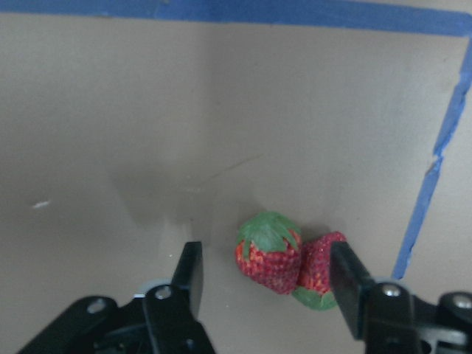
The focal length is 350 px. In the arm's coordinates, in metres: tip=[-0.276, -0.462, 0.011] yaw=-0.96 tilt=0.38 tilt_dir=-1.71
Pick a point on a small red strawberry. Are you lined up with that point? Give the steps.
Small red strawberry: pixel (268, 254)
Spot straight below the gripper: (266, 259)
Offset right in the picture ≈ -0.003 m
Offset up in the picture ≈ 0.011 m
Picture right, in the arm's axes = (cos(yaw), sin(yaw)) = (cos(-0.96), sin(-0.96)) = (0.574, -0.819)
Picture up, in the arm's axes = (-sin(yaw), cos(yaw)) = (0.819, 0.574)
Move = offset right × picture right + offset up × picture up = -0.003 × (0.574, -0.819) + 0.011 × (0.819, 0.574) = (0.007, 0.009) m
Target = tip + move = (-0.276, -0.462) + (0.007, 0.009) = (-0.269, -0.453) m
Distance to move = √(0.007² + 0.009²) = 0.011 m
Lined up (within 0.02 m)? 0.011 < 0.02, so yes
